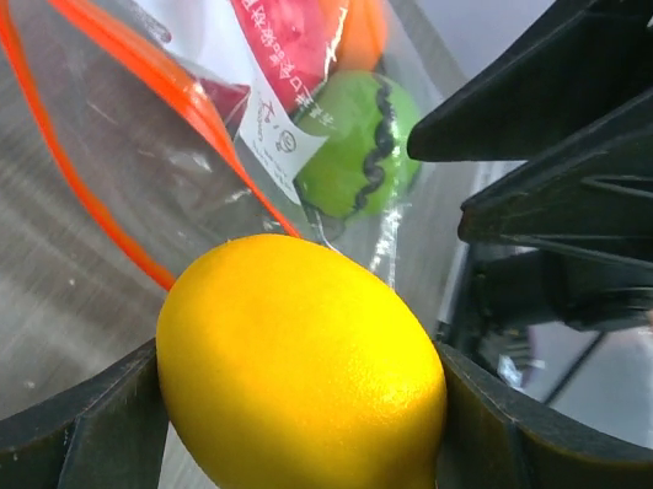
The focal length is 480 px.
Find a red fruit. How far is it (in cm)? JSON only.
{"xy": [283, 30], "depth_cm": 21.4}
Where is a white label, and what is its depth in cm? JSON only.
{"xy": [280, 146], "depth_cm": 22.1}
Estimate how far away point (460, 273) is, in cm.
41.9
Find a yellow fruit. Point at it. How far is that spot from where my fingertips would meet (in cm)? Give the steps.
Where the fingertips would meet: pixel (296, 351), depth ≈ 14.9 cm
Yellow fruit: pixel (301, 374), depth ≈ 9.9 cm
Ahead = object depth − fingertip depth = 9.9 − 14.9 = -5.0 cm
Right of the fingertips ≈ 0.2 cm
Down from the fingertips ≈ -0.1 cm
Total distance = √(ahead² + right² + down²) = √((-5.0)² + 0.2² + (-0.1)²) = 5.0 cm
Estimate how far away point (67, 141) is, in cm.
21.5
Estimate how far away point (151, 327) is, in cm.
22.2
